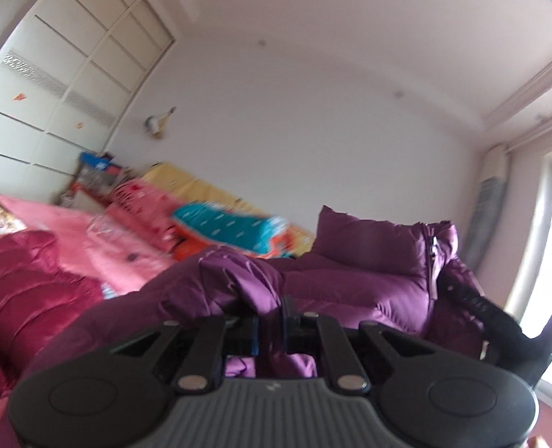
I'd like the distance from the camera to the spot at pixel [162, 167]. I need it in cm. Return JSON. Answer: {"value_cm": 208.4}
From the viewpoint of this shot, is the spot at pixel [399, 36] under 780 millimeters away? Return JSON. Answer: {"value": false}
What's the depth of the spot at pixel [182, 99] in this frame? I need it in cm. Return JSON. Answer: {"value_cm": 218.7}
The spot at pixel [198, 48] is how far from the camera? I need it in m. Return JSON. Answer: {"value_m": 2.238}
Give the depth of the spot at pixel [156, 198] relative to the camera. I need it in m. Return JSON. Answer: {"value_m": 1.585}
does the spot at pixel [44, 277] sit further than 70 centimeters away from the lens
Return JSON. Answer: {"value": false}
